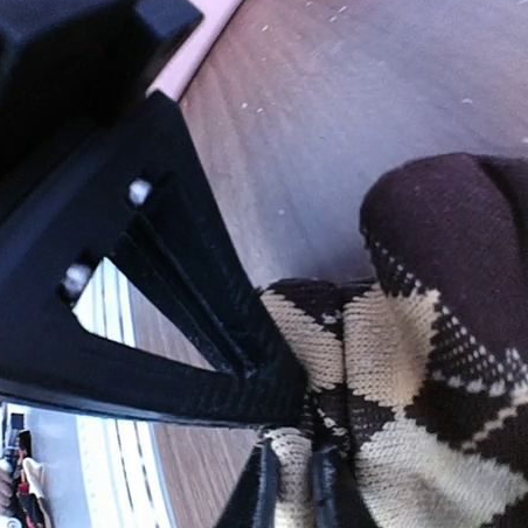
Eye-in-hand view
State the lateral offset of the brown argyle socks seen at (x=472, y=354) with respect to the gripper tips. [mm] For the fingers to line up with the brown argyle socks seen at (x=472, y=354), the hand should shift 31 millimeters to the right.
Along the viewing direction, how far away is the brown argyle socks seen at (x=472, y=354)? [mm] The distance between the lens and the brown argyle socks seen at (x=472, y=354) is 64 millimeters.
